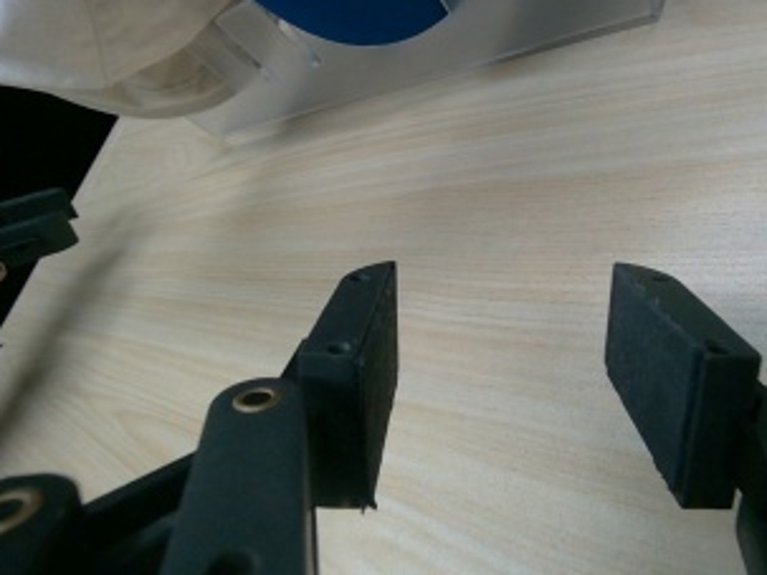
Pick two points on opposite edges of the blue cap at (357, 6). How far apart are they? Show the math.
Actual size ≈ 6.9 cm
Endpoints: (261, 6), (444, 6)
Size in pixels = 444 − 261 = 183 px
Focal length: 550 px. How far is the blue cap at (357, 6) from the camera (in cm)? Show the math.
Depth = focal length × actual size / size in pixels = 550 × 6.9 / 183 = 20.7 cm
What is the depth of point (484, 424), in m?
0.158
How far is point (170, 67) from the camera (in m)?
0.269
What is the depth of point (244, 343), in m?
0.249
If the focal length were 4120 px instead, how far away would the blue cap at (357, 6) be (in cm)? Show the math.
Depth = focal length × actual size / size in pixels = 4120 × 6.9 / 183 = 155.3 cm
